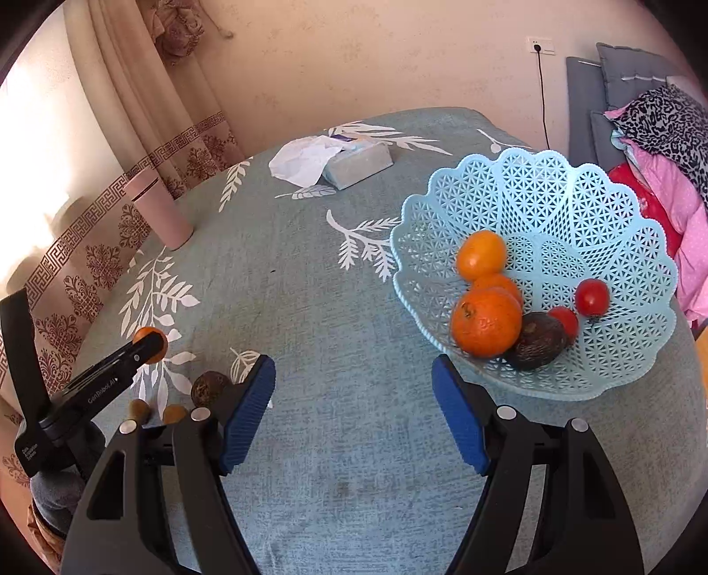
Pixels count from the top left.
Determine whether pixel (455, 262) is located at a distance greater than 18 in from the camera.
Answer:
nope
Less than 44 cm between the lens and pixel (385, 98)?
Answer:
nope
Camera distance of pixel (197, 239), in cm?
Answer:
39.6
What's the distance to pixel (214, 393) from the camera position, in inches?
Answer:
7.2
